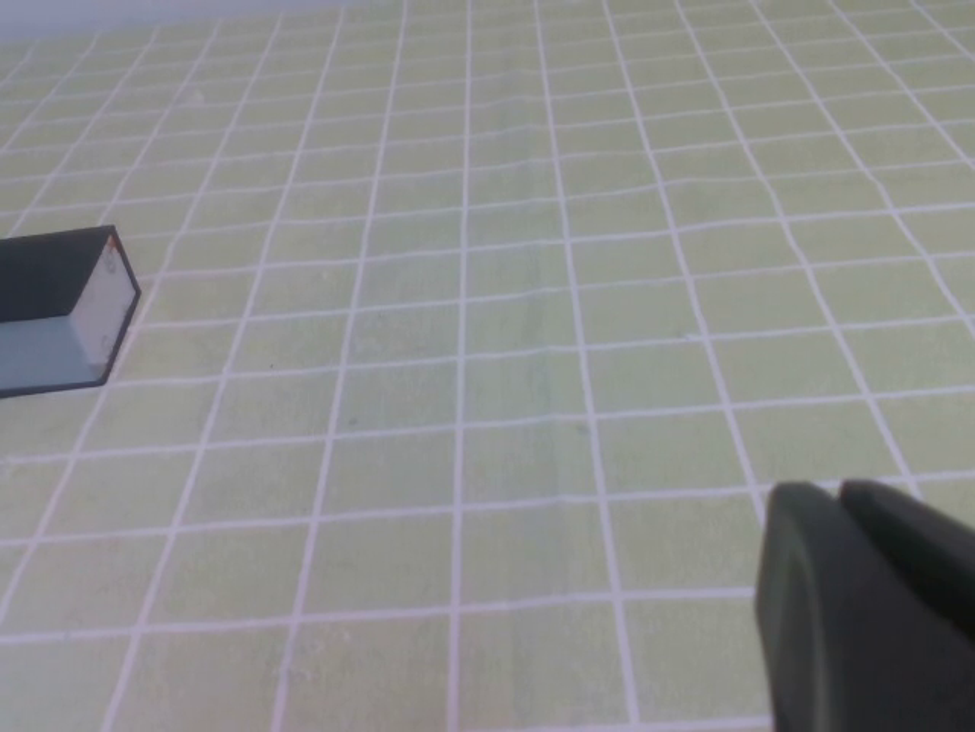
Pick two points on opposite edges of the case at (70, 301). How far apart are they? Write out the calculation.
True size ≈ 7.2 cm
Endpoints: (70, 231), (70, 389)
Size in the image = 389 − 231 = 158 px
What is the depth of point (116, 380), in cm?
40.1
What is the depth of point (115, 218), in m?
0.52
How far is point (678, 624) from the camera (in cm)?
27.8
